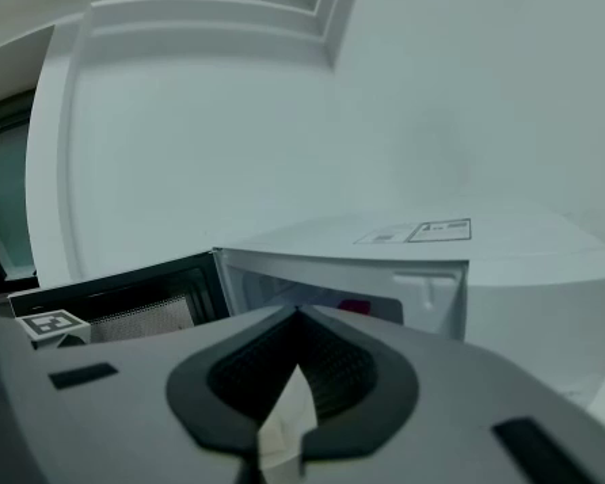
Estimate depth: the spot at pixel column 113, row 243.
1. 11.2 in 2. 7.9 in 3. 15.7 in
3
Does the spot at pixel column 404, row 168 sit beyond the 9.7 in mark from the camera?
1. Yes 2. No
1
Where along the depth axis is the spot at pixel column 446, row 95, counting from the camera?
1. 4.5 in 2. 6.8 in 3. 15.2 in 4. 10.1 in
3
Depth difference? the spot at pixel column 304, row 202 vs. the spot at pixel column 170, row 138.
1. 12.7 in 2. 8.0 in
2
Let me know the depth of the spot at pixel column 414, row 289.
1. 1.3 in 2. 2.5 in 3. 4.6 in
3
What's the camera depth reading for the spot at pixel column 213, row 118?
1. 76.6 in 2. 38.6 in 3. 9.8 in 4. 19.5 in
4
